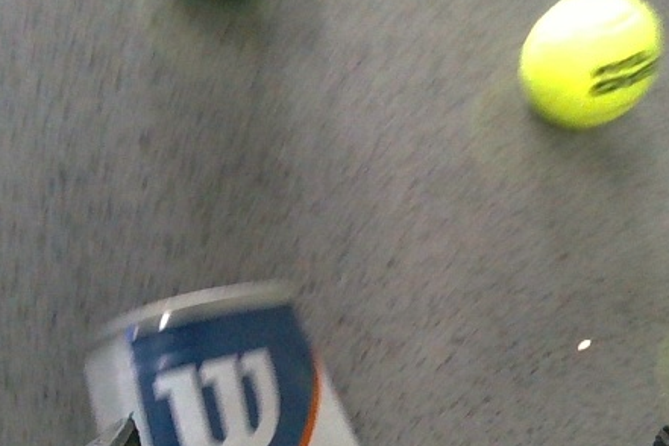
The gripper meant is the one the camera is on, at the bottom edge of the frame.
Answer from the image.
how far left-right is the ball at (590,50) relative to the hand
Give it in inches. right by 4.5 inches
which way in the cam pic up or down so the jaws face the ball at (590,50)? up
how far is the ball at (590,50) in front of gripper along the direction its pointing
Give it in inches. around 9.5 inches
